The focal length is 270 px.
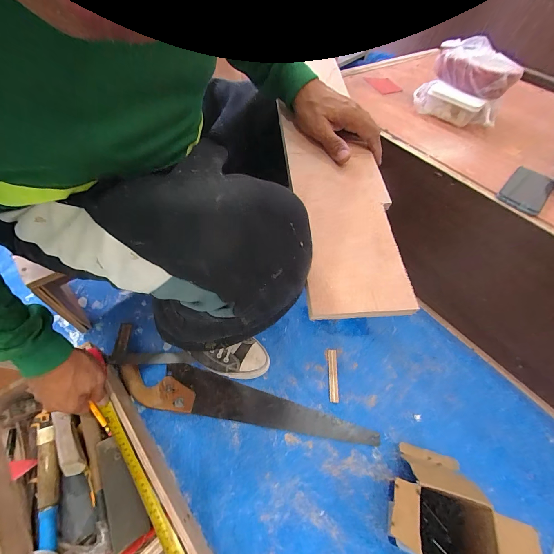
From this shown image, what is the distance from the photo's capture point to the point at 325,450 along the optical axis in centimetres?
52.8

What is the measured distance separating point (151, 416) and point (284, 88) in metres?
0.678

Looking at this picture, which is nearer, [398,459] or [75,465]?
[75,465]

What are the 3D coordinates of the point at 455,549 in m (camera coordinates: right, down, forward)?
(0.284, 0.433, 0.422)

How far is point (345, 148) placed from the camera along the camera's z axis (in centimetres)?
38.3

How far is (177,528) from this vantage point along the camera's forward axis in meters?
0.388

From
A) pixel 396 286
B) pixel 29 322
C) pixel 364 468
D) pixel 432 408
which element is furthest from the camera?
pixel 432 408

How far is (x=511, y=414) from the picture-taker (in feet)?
1.956

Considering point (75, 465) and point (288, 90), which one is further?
point (288, 90)

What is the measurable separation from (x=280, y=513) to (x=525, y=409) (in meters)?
0.577

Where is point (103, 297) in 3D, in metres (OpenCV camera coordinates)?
(-0.439, 0.051, 0.674)

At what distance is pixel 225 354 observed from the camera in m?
0.589

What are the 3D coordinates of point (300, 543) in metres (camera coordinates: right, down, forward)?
(0.041, 0.454, 0.453)

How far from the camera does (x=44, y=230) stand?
1.066ft

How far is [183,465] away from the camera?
1.649 feet

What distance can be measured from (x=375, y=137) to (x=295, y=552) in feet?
2.255

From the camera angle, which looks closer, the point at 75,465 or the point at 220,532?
the point at 75,465

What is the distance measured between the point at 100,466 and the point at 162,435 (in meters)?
0.116

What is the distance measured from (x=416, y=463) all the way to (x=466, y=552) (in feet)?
0.401

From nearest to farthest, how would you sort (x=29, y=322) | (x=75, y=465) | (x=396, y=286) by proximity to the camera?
1. (x=396, y=286)
2. (x=29, y=322)
3. (x=75, y=465)

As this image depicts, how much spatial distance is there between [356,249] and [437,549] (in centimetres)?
52.0

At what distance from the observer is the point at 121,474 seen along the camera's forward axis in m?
0.424

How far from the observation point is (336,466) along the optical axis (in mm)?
515
